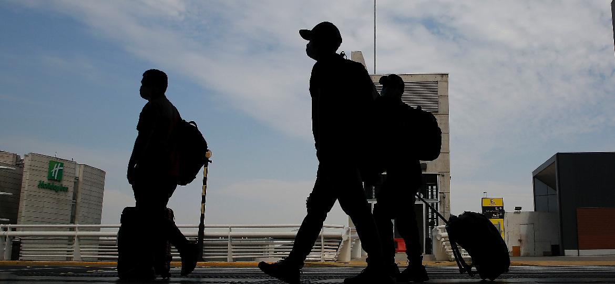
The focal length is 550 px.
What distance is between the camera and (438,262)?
14.0 metres

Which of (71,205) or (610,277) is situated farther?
(71,205)

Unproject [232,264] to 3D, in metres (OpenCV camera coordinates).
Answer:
(-1.45, 2.37, 10.70)

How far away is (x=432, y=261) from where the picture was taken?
14.6m

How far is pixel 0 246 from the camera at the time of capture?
49.4ft

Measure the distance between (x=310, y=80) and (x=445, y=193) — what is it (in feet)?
118

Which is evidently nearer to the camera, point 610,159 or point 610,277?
point 610,277

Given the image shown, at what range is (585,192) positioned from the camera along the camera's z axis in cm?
3198

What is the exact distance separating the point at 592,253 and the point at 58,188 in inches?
2383

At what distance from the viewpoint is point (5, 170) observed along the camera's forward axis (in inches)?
2451

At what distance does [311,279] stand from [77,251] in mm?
11625

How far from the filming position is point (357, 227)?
11.6 feet

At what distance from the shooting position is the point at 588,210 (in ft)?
104

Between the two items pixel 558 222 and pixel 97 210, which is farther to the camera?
pixel 97 210

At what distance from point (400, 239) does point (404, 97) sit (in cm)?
1514

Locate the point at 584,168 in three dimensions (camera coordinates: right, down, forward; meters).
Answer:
(16.17, 1.52, 32.31)

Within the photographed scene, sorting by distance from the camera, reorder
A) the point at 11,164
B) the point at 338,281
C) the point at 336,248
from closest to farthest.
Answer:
the point at 338,281 → the point at 336,248 → the point at 11,164

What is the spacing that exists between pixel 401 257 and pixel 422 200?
18.6 m

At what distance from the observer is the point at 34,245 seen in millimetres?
15961

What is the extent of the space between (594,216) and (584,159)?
3336 mm

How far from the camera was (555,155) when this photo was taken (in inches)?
1305

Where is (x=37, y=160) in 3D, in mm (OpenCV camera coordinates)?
(-31938, 2208, 65562)

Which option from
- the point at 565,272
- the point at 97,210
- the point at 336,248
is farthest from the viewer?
the point at 97,210
